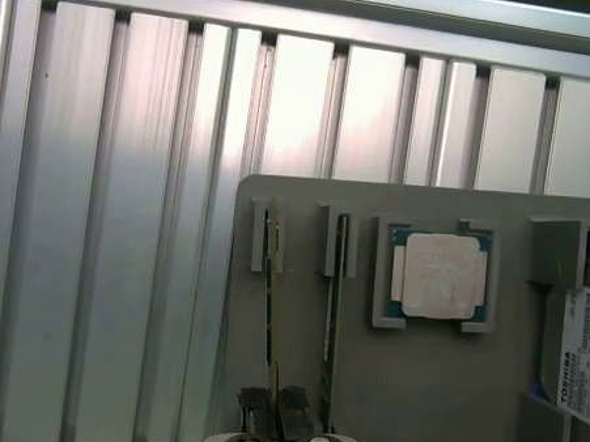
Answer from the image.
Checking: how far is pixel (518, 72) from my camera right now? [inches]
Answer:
I'd estimate 11.8 in.
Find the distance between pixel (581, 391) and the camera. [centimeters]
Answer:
I'd say 24.9 cm.
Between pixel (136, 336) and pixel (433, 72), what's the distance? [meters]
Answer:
Around 0.219 m, point to point.
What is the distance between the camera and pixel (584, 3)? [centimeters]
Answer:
Around 123.8 cm.
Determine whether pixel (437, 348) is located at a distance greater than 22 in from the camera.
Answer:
no
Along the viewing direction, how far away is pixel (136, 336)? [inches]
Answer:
About 10.7 in.
